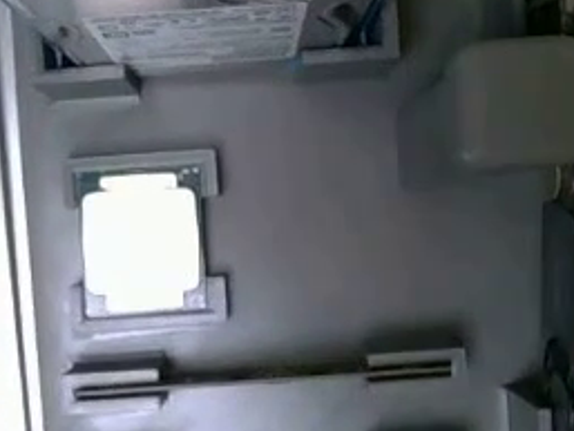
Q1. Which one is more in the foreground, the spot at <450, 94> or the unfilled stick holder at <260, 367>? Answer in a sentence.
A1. Between the spot at <450, 94> and the unfilled stick holder at <260, 367>, the one that comes first in depth is the spot at <450, 94>.

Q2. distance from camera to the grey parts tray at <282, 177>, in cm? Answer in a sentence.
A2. The estimated depth of the grey parts tray at <282, 177> from the camera is 33.6 centimetres.

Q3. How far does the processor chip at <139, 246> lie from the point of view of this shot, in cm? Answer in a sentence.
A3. The processor chip at <139, 246> sits 32.0 centimetres from the camera.

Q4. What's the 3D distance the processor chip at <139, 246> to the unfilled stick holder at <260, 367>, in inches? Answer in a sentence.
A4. From the processor chip at <139, 246> to the unfilled stick holder at <260, 367> it is 2.6 inches.

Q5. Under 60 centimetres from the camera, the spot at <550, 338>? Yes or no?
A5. yes

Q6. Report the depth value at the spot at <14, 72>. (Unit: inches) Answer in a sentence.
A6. The camera sees the spot at <14, 72> at a depth of 13.5 inches.

